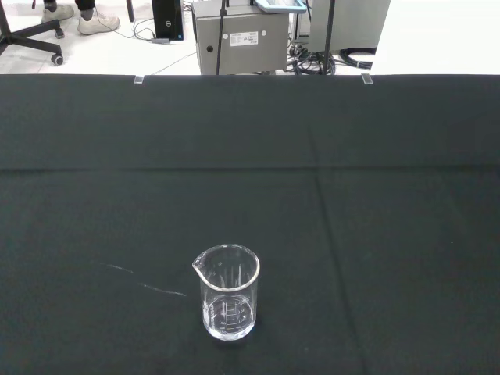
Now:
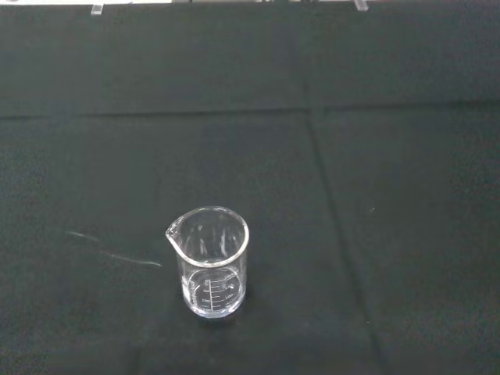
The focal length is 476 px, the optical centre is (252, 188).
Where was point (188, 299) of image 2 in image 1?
[207, 323]
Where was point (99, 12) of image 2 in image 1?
[140, 83]
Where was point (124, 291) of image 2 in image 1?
[154, 315]
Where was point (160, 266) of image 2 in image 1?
[184, 295]
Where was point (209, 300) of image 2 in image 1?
[225, 322]
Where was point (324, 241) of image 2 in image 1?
[326, 280]
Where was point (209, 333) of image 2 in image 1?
[224, 353]
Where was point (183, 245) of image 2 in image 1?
[206, 274]
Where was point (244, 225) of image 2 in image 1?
[256, 259]
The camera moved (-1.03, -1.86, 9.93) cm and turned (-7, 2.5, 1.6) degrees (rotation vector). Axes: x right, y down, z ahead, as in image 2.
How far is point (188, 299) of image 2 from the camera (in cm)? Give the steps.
Same point in image 1: (207, 323)
Lens distortion: small
Without the rotation = (207, 323) rotated by (7, -2.5, -1.6) degrees = (190, 264)
Disparity in y = 264 − 299 = -35 px
Pixels from centre = 264 − 188 = 76 px
Depth = (focal length × move down − pixels from centre × move ahead) ÷ disparity = (476 × (-1.86) − 76 × 9.93) ÷ (-35) = (-885.36 − 754.68) ÷ (-35) = -1640.04 ÷ (-35) = 46.9 cm
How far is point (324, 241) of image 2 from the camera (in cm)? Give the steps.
Same point in image 1: (326, 280)
Lens distortion: small
Without the rotation = (326, 280) rotated by (7, -2.5, -1.6) degrees = (306, 219)
Disparity in y = 219 − 241 = -22 px
Pixels from centre = 219 − 188 = 31 px
Depth = (focal length × move down − pixels from centre × move ahead) ÷ disparity = (476 × (-1.86) − 31 × 9.93) ÷ (-22) = (-885.36 − 307.83) ÷ (-22) = -1193.19 ÷ (-22) = 54.2 cm
